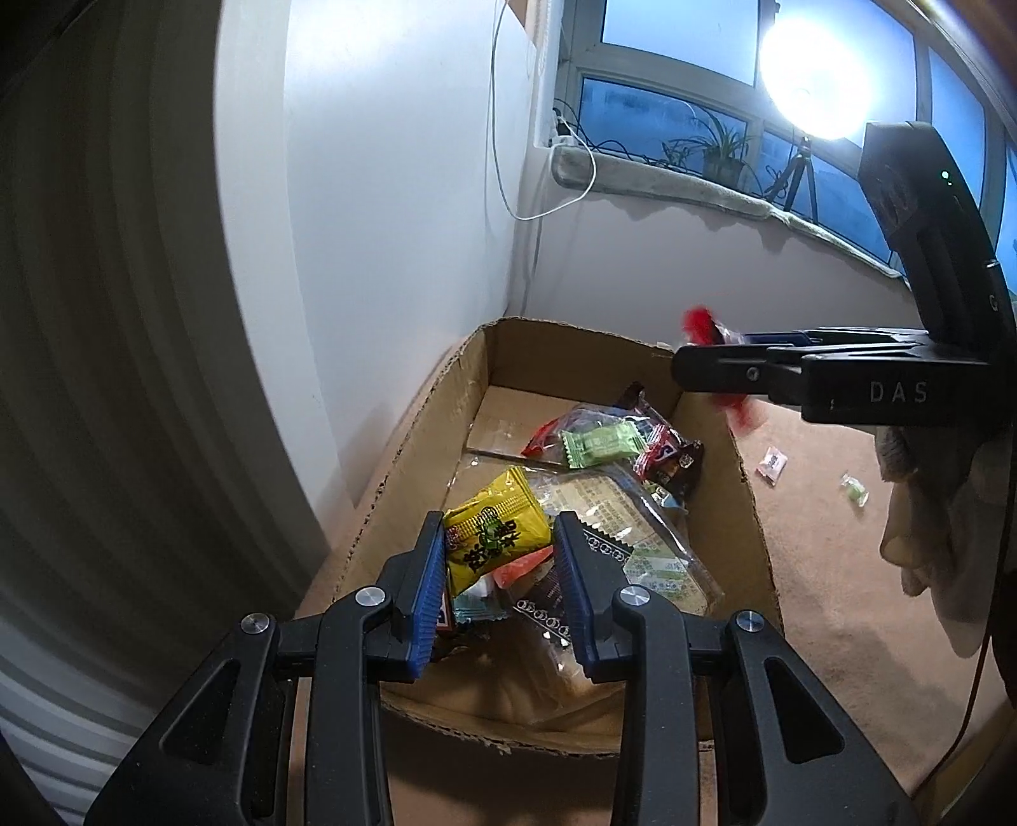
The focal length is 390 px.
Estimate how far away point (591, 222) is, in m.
0.642
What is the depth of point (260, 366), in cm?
12.0
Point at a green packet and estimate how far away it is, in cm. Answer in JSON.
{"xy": [600, 444], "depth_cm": 21.5}
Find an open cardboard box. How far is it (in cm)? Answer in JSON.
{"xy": [406, 444], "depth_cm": 17.8}
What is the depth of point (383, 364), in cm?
25.2
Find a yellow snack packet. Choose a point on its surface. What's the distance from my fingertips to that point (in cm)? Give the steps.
Where the fingertips would meet: at (501, 524), depth ≈ 13.1 cm
Yellow snack packet: at (493, 540), depth ≈ 10.9 cm
Ahead = object depth - fingertip depth = 10.9 - 13.1 = -2.2 cm
Right of the fingertips ≈ -0.2 cm
Down from the fingertips ≈ -0.1 cm
Total distance = √(ahead² + right² + down²) = √((-2.2)² + (-0.2)² + (-0.1)²) = 2.2 cm
